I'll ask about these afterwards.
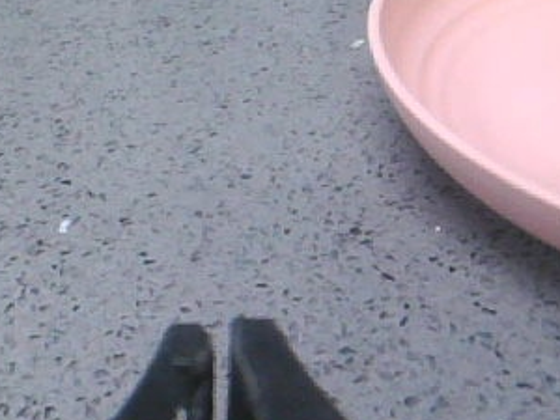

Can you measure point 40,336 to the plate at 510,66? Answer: ~15.6 centimetres
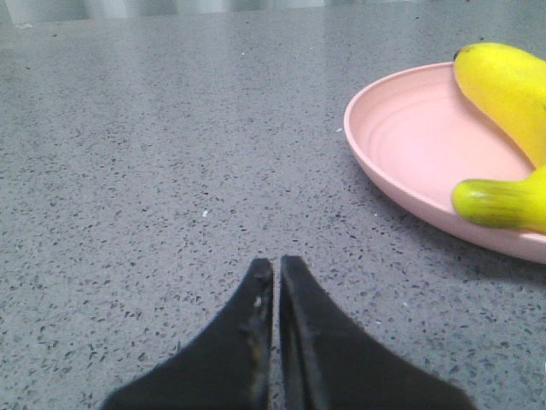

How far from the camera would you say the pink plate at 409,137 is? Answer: ~26.7 centimetres
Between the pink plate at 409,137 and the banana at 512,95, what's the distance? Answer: ~5.9 centimetres
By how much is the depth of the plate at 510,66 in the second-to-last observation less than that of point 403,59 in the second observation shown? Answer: 13.9 centimetres
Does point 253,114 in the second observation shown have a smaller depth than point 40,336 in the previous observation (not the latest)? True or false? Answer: false
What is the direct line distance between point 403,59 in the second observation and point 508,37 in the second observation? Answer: ~13.5 centimetres
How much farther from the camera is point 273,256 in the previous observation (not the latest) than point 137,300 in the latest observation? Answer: 3.4 centimetres
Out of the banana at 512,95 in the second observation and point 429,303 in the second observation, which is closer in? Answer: point 429,303 in the second observation
